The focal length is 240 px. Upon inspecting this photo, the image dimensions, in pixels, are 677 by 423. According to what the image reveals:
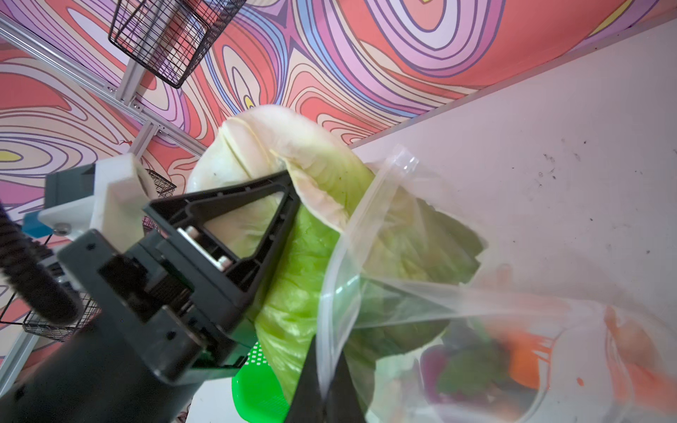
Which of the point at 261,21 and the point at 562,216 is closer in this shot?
the point at 562,216

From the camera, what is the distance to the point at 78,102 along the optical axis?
626mm

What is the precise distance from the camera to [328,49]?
1.546ft

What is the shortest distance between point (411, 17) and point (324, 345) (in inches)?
19.36

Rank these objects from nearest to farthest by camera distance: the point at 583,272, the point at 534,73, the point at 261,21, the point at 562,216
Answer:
the point at 583,272 → the point at 562,216 → the point at 534,73 → the point at 261,21

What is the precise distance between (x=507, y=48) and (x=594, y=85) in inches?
5.34

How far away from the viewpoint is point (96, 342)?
92 mm

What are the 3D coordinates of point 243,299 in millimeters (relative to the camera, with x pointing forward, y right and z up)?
(91, -31, -32)

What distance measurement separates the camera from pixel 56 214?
0.125m

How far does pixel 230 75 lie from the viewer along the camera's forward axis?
0.575 meters

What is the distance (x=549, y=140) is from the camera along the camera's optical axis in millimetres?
341

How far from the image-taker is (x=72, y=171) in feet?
0.451

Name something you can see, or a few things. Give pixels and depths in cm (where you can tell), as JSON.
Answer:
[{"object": "zipper", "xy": [381, 194]}, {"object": "zip-top bag", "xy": [402, 300]}, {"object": "napa cabbage", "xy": [279, 147], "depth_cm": 14.8}]

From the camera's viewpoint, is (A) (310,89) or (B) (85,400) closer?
(B) (85,400)

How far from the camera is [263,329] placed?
0.107 metres

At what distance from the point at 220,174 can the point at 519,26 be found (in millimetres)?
504

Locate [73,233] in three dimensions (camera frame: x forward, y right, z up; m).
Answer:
(0.133, -0.141, -0.012)

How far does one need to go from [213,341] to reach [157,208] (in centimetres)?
6.0
